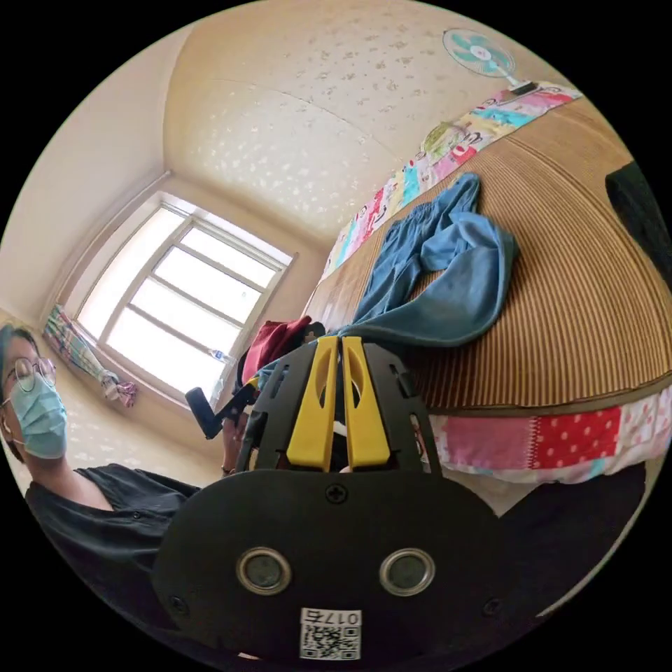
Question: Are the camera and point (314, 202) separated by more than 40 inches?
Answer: Yes

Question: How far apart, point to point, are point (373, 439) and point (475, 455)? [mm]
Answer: 218 millimeters

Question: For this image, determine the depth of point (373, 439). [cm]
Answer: 6.4 centimeters

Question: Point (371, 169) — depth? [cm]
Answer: 114.8 centimeters

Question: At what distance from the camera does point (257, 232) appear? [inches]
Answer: 72.9 inches

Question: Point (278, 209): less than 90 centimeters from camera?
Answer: No

